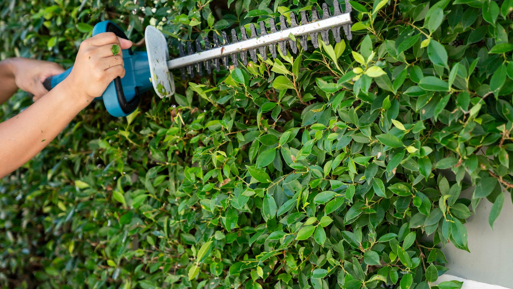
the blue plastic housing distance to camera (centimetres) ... 101.3
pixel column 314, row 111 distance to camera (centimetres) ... 85.7
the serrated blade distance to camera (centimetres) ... 88.1
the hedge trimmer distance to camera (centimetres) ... 96.7
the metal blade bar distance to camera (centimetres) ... 88.9
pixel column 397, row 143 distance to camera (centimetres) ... 72.9
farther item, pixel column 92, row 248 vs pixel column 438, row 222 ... pixel column 92, row 248
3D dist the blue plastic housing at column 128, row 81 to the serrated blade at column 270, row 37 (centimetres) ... 35.3
